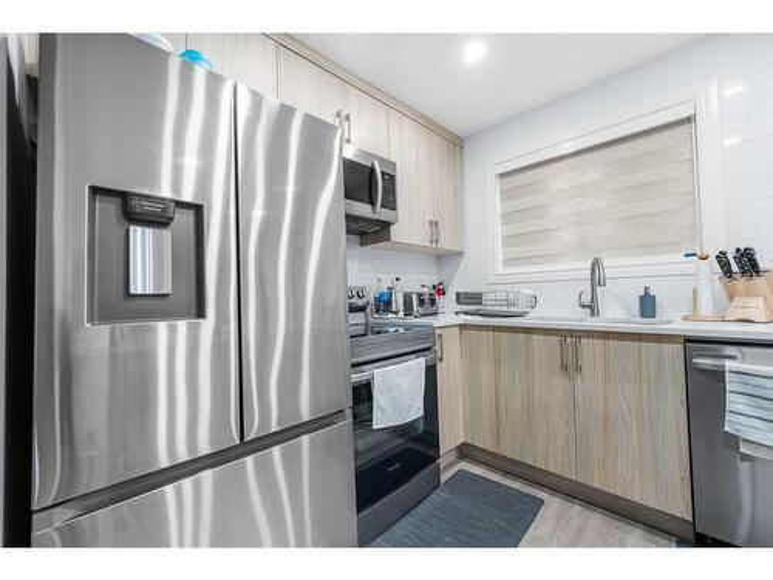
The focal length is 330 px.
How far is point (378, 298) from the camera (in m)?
2.225
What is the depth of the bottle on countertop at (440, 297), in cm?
270.1
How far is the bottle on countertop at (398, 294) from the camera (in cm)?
226.6
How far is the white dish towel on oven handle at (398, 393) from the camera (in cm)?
149.1
